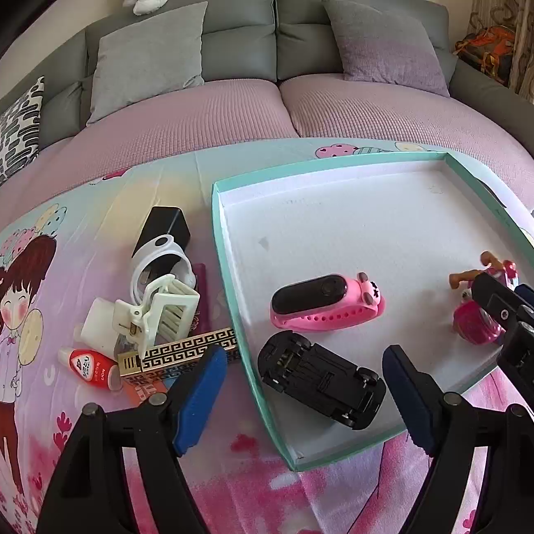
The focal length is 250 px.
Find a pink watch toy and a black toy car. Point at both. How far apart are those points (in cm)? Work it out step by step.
Pink watch toy: pixel (332, 301), depth ≈ 12.8 cm
Black toy car: pixel (348, 394), depth ≈ 12.4 cm
Offset in the image plane ≈ 5.1 cm
Depth offset = 12.8 - 12.4 = 0.4 cm
Total distance = sqrt(offset in the image plane^2 + depth offset^2) = sqrt(5.1^2 + 0.4^2) = 5.1 cm
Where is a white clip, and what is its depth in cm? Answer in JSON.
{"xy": [154, 316], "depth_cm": 12.9}
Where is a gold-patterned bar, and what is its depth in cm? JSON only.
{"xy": [168, 360], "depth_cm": 12.6}
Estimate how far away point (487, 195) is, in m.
0.225
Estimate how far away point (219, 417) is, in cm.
14.0
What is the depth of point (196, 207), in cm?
23.2
